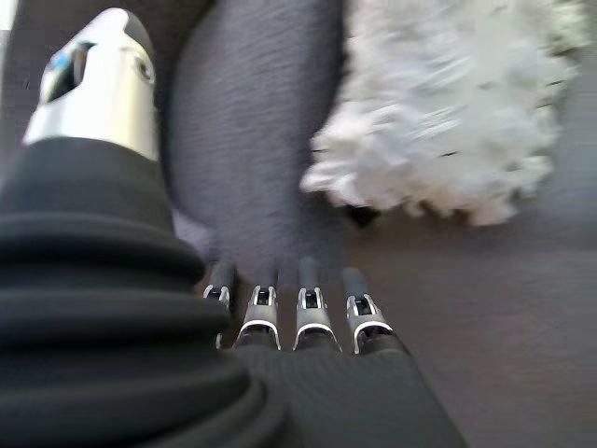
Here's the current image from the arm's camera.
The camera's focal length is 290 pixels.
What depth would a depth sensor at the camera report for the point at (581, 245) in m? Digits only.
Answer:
0.445
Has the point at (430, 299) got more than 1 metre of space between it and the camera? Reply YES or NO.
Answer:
NO
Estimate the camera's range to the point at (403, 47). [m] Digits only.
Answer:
0.343
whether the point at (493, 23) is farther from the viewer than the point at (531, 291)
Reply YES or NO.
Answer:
NO
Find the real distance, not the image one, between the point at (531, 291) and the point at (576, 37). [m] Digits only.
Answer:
0.410
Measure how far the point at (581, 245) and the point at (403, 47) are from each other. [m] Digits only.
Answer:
0.410
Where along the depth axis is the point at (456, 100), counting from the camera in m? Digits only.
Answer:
0.352
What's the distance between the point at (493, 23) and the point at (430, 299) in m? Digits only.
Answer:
0.487
